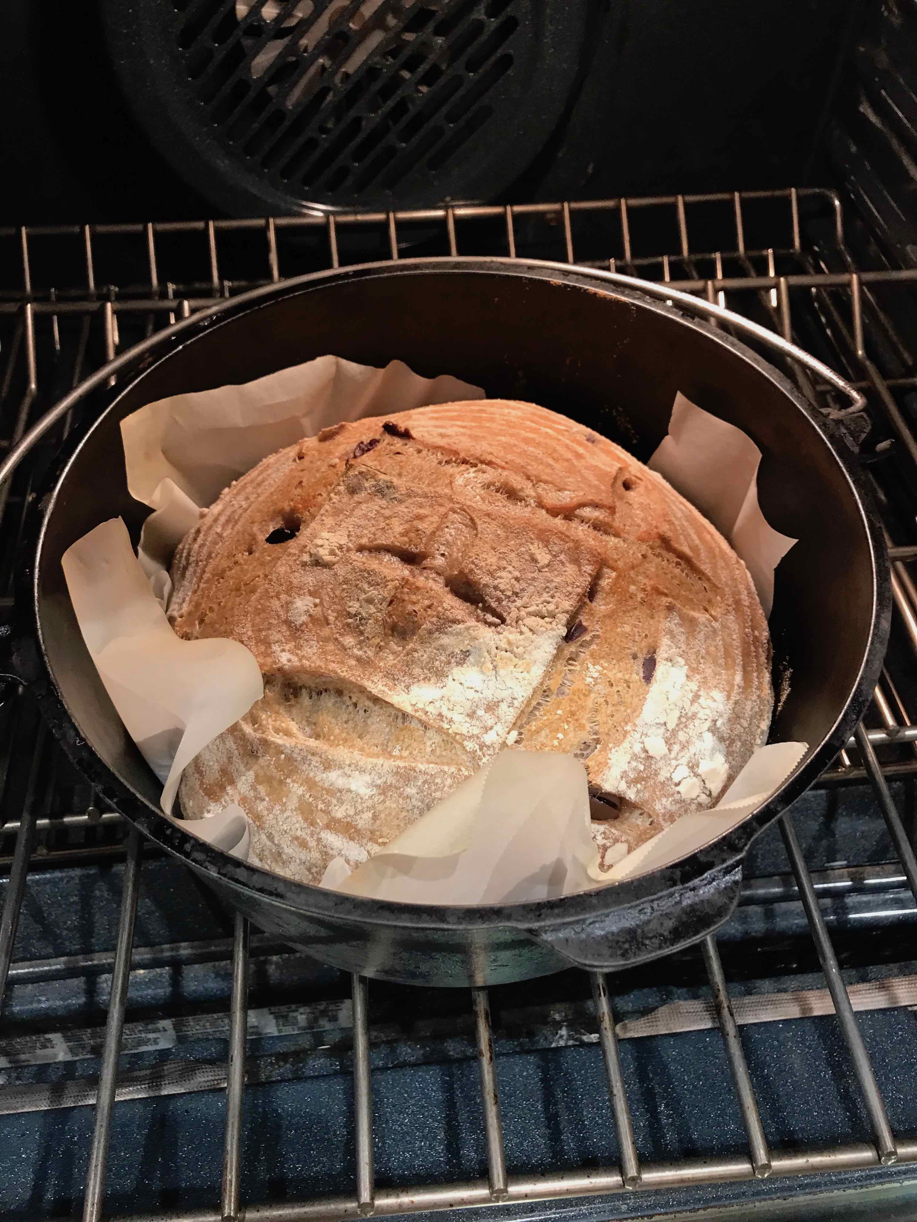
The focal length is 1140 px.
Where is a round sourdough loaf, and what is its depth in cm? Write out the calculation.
Location: (467, 629)
Edges: (179, 634), (766, 625)
Apparent size = sqrt((766 - 179)**2 + (634 - 625)**2) = 587 px
True size ~ 19.5 cm
Depth = focal length * true size / apparent size = 1140 * 19.5 / 587 = 37.9 cm
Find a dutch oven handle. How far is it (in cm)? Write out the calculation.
Location: (646, 923)
Edges: (553, 949), (739, 891)
Apparent size = sqrt((739 - 553)**2 + (949 - 891)**2) = 195 px
True size ~ 5.3 cm
Depth = focal length * true size / apparent size = 1140 * 5.3 / 195 = 31.0 cm
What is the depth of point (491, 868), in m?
0.320
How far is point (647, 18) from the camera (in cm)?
48.7
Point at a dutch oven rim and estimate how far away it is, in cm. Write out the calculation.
Location: (401, 909)
Edges: (16, 610), (884, 634)
Apparent size = sqrt((884 - 16)**2 + (634 - 610)**2) = 868 px
True size ~ 24.0 cm
Depth = focal length * true size / apparent size = 1140 * 24.0 / 868 = 31.5 cm
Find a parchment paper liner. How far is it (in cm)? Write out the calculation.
Location: (221, 675)
Edges: (105, 522), (759, 803)
Apparent size = sqrt((759 - 105)**2 + (803 - 522)**2) = 712 px
True size ~ 23.4 cm
Depth = focal length * true size / apparent size = 1140 * 23.4 / 712 = 37.5 cm
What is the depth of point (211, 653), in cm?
35.9
